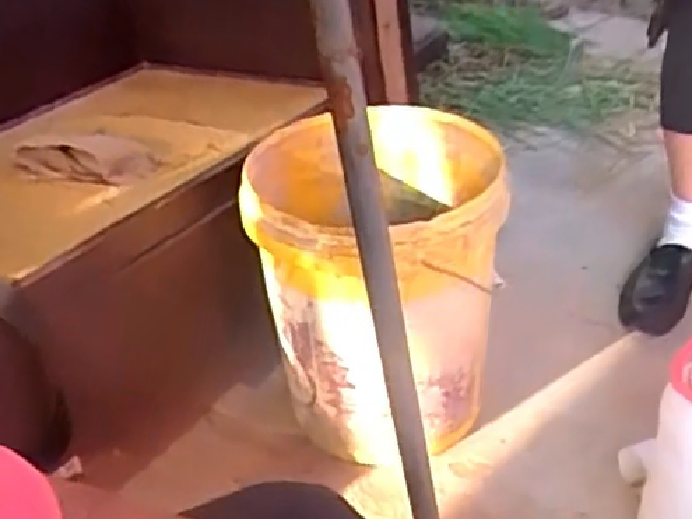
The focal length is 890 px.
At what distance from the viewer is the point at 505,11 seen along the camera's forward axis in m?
2.359

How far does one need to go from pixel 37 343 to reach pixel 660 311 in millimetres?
867

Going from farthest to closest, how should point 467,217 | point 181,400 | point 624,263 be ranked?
point 624,263 → point 181,400 → point 467,217

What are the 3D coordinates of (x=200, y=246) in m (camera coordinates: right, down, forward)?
(-0.181, -0.015, 1.123)

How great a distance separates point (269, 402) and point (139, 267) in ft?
0.968

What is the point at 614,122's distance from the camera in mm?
1971

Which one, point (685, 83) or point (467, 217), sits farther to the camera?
point (685, 83)

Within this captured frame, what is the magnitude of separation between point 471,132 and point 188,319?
43.5 cm

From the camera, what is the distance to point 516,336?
140.2 centimetres

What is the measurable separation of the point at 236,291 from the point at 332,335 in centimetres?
20.1

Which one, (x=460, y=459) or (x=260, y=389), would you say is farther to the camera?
(x=260, y=389)

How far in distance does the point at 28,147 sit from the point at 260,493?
93.2 centimetres

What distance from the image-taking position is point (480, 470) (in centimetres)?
114.4

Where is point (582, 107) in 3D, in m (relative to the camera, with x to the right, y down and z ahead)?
(0.545, -0.351, 2.049)

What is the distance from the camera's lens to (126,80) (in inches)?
61.88

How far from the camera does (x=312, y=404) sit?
1.150 meters

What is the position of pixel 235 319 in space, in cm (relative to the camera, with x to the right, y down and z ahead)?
(-14.9, 8.2, 121.3)

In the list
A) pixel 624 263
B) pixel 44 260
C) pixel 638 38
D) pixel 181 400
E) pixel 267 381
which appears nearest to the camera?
pixel 44 260

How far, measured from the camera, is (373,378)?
3.450 ft

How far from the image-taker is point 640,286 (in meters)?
1.330

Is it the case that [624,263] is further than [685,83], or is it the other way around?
[624,263]

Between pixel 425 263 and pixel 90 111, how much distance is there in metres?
0.788

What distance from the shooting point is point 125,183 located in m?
1.197
